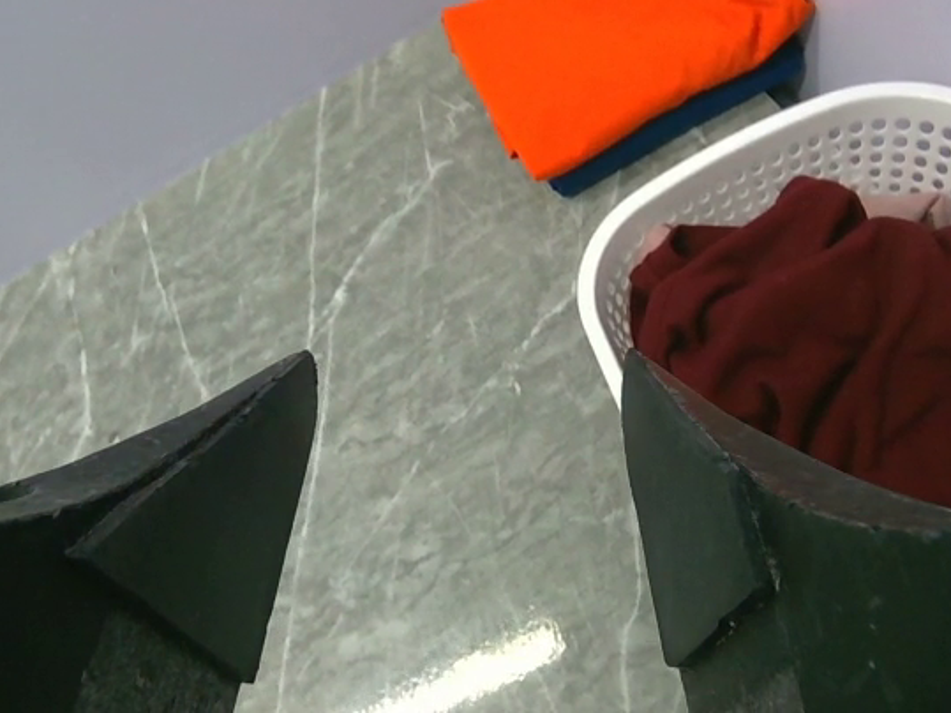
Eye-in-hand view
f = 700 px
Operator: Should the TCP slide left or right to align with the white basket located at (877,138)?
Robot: The answer is right.
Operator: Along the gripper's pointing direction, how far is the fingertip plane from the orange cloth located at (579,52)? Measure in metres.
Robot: Something like 0.393 m.
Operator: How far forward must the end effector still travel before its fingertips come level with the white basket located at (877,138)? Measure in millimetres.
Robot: Around 240 mm forward.
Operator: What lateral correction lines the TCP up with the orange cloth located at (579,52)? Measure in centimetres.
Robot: 7.0 cm right to line up with the orange cloth located at (579,52).
